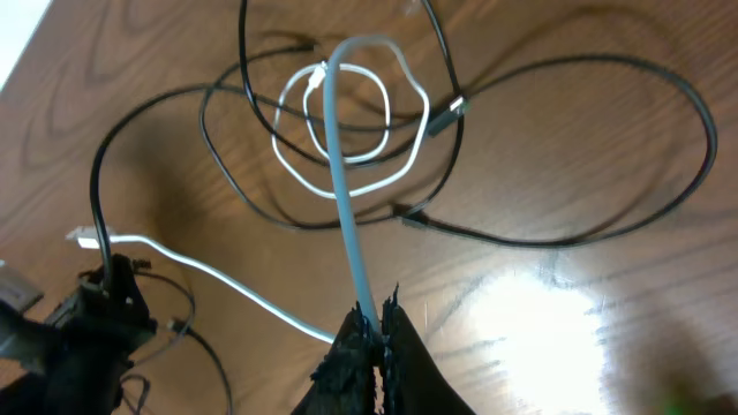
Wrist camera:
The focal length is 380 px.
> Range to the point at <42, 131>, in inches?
19.9
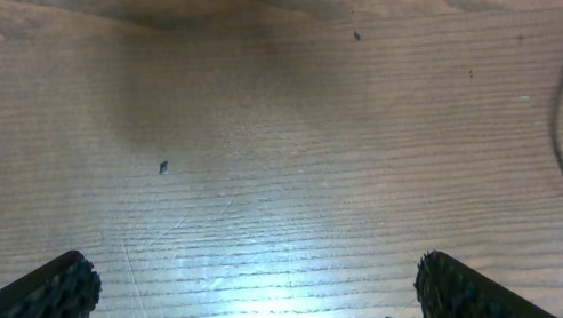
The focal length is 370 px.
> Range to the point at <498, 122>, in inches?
9.0
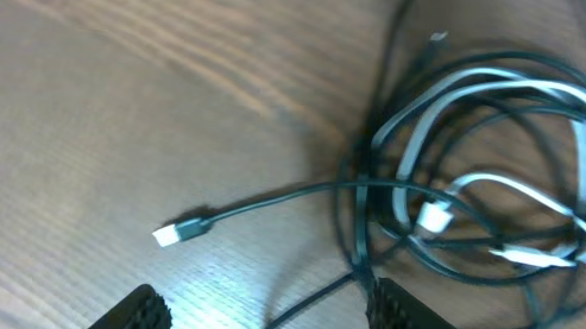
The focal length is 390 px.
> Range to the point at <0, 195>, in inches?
9.4
